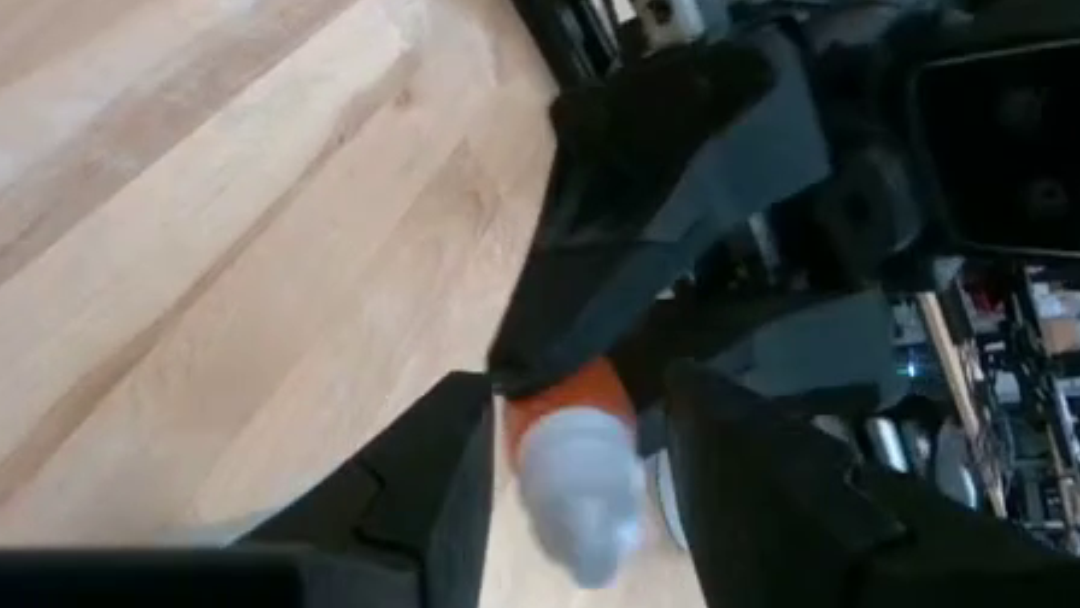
[request] Check whether the white cap measures more than 3.3 cm from side to side. Reply YES or NO.
[reply] NO
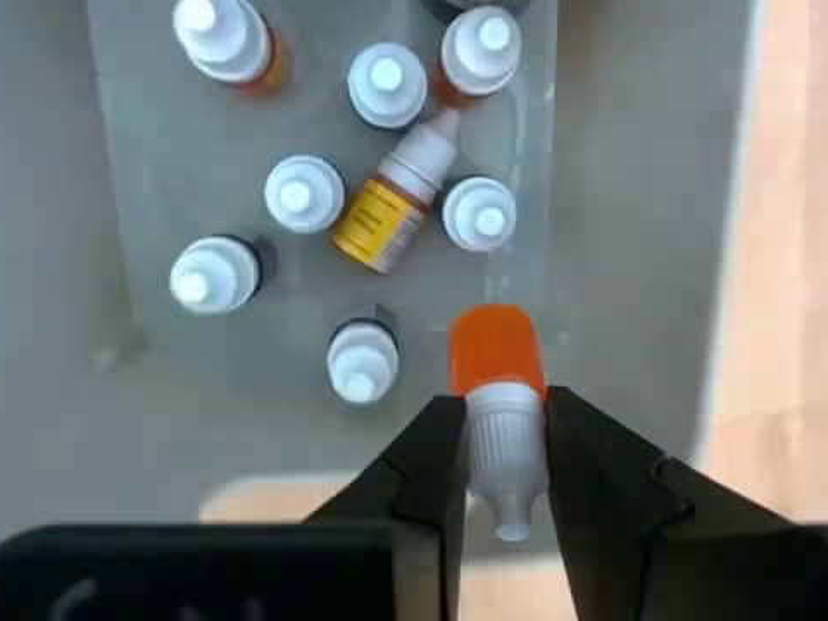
[request] Check whether the white rounded cap at (478,204) measures more than 3 cm from side to side. Reply YES or NO.
[reply] NO
